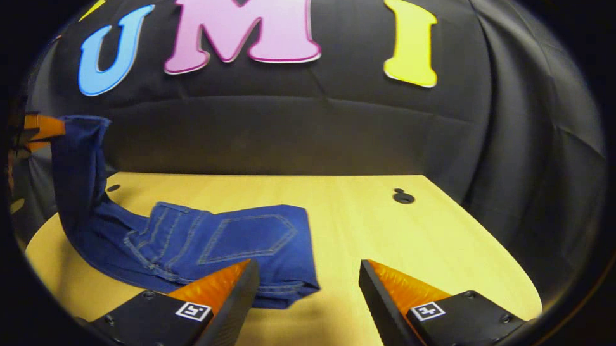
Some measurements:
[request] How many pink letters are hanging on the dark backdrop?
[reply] Just one
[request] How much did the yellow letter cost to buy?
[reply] The photo gives no price for the yellow letter, so I can't tell.
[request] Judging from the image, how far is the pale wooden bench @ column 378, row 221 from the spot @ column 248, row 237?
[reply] 25.2 cm
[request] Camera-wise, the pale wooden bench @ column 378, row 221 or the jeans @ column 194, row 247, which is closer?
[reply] the jeans
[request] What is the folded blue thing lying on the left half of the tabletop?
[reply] A pair of jeans
